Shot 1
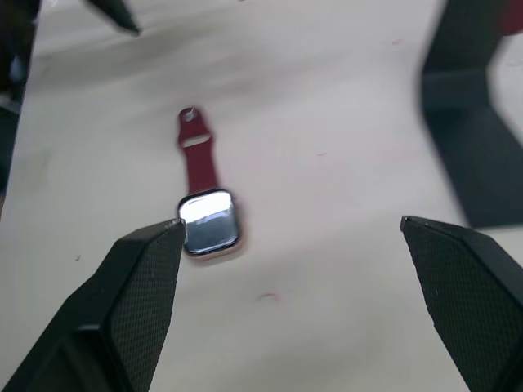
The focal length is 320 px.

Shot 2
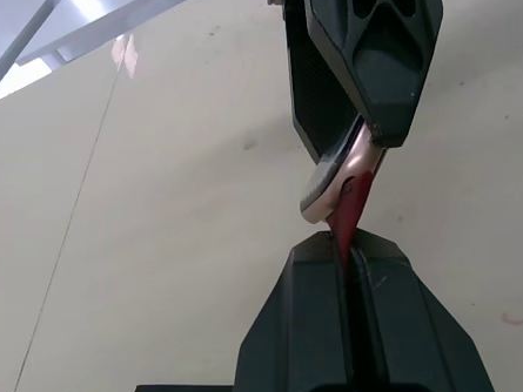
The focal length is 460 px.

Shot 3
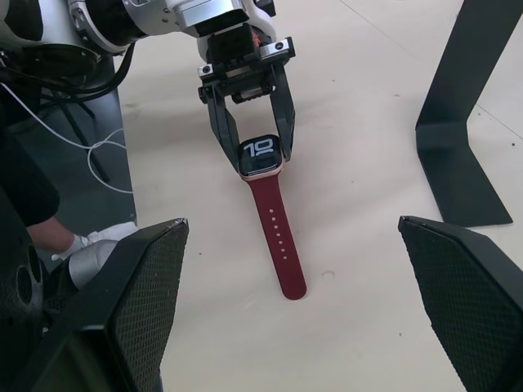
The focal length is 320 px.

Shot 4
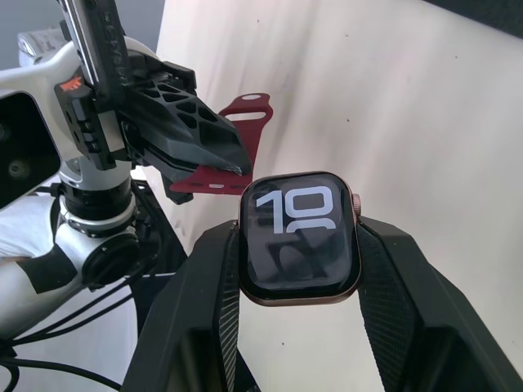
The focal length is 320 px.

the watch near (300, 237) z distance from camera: 8.8 centimeters.
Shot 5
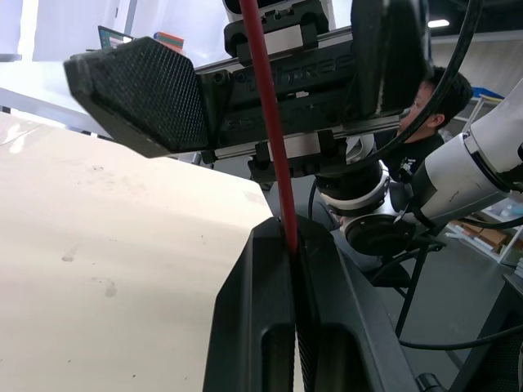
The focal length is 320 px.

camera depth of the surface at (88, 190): 45.7 centimeters.
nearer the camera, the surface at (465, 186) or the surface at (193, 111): The surface at (193, 111).
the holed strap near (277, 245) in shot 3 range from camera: 23.9 centimeters.
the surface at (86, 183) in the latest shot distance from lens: 47.2 centimeters.
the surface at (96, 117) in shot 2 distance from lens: 53.9 centimeters.
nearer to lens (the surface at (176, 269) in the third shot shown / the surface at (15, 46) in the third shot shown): The surface at (176, 269) in the third shot shown.
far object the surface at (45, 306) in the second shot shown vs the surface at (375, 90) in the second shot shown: The surface at (45, 306) in the second shot shown.
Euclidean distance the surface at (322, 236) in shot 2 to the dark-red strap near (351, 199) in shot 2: 0.9 centimeters.
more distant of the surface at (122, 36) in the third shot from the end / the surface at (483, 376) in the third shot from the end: The surface at (122, 36) in the third shot from the end.
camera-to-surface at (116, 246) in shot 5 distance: 35.9 centimeters.
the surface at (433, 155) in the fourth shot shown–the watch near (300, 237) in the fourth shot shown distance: 9.3 centimeters.
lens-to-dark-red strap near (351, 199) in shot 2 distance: 8.7 centimeters.
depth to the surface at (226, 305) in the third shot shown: 24.9 centimeters.
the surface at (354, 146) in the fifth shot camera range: 20.9 centimeters.
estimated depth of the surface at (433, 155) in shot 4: 14.6 centimeters.
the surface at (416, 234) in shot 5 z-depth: 30.8 centimeters.
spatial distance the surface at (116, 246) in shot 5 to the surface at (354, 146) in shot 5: 28.4 centimeters.
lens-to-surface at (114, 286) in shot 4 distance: 35.8 centimeters.
